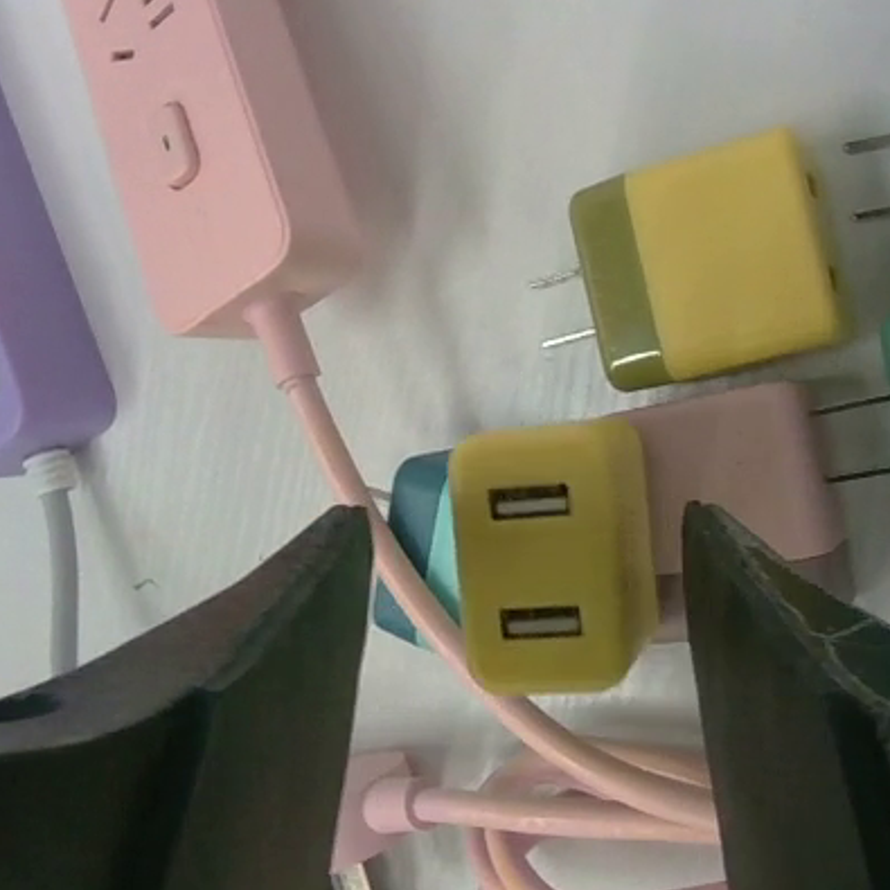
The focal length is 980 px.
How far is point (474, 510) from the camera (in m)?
0.15
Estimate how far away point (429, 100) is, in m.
0.23
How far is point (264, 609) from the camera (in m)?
0.10
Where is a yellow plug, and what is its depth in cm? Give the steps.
Position in the image: (548, 481)
Endpoints: (541, 427), (568, 689)
Apparent size = √((568 − 541)² + (689 − 427)²) = 263 px
True size ≈ 4.0 cm
Distance = focal length × true size ÷ apparent size = 980 × 4.0 ÷ 263 = 14.9 cm
